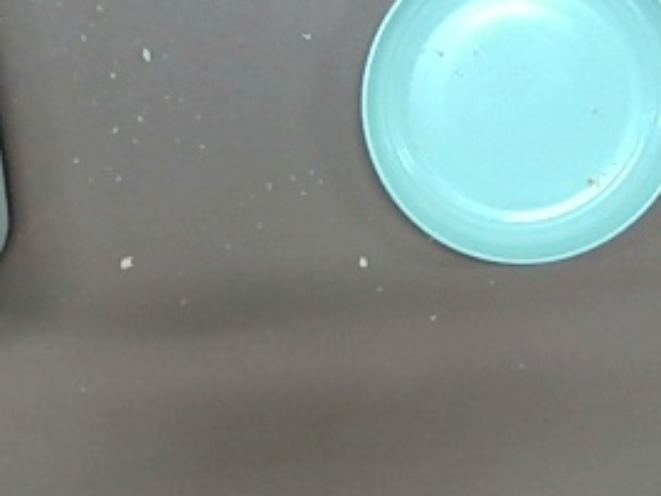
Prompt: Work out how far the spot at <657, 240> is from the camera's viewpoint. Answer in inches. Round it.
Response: Looks like 24in.

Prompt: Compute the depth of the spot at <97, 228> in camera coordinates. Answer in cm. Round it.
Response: Roughly 61cm.

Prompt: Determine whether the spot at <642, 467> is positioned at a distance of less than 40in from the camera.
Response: yes

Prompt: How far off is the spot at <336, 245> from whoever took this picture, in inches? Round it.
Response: It's roughly 24in from the lens.

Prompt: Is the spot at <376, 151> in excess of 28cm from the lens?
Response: yes

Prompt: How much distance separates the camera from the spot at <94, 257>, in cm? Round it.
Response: The camera is 61cm from the spot at <94, 257>.

